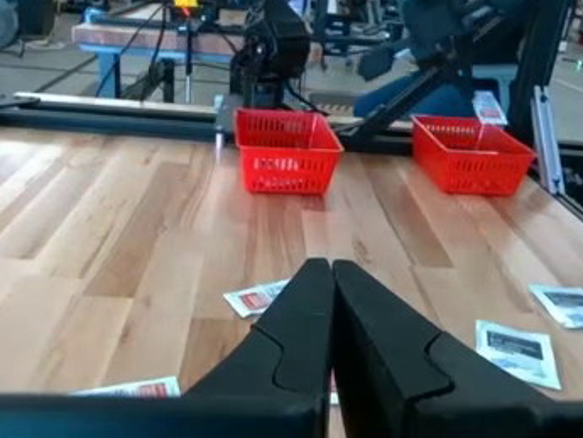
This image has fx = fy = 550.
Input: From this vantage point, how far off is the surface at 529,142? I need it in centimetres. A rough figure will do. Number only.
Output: 75
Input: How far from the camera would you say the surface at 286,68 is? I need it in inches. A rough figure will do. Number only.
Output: 28
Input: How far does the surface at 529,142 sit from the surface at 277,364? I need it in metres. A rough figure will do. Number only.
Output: 0.77
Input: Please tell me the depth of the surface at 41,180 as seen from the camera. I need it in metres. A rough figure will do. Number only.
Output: 0.59
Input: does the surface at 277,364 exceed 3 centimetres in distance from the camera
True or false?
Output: true
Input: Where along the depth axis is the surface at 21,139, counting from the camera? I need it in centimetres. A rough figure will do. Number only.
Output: 71
